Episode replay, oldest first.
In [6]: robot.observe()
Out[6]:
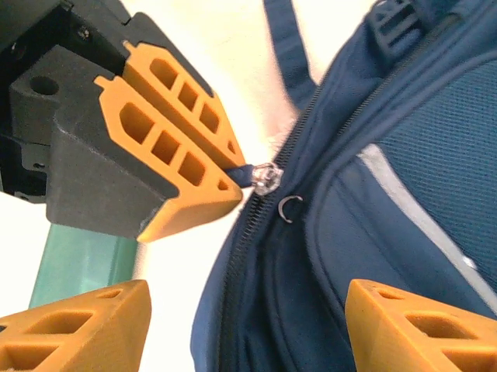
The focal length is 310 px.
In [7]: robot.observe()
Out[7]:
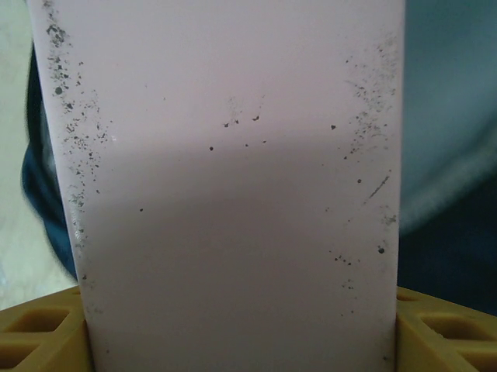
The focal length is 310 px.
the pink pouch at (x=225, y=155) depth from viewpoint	2.3 in
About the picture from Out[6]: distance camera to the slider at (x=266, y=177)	4.6 in
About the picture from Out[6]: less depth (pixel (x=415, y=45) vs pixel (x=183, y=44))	Pixel (x=415, y=45)
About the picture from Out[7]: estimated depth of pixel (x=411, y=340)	2.5 in
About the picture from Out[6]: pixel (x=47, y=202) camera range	3.8 in
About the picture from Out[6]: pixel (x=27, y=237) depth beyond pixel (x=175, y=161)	7.3 in
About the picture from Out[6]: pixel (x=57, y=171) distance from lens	3.3 in
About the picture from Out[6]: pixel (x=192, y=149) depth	4.0 in
